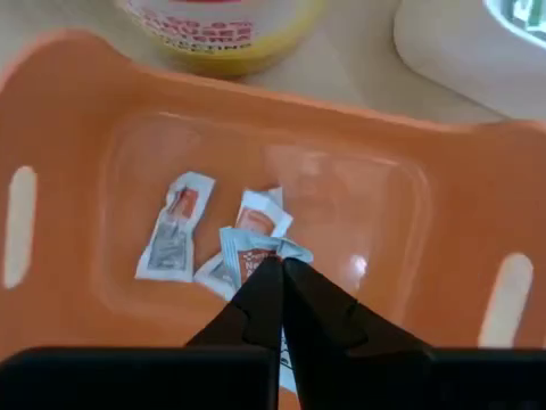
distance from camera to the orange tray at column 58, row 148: 14 centimeters
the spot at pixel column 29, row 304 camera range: 14 centimeters
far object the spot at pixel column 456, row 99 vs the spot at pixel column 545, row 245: the spot at pixel column 456, row 99
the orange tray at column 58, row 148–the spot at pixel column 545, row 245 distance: 19 centimeters
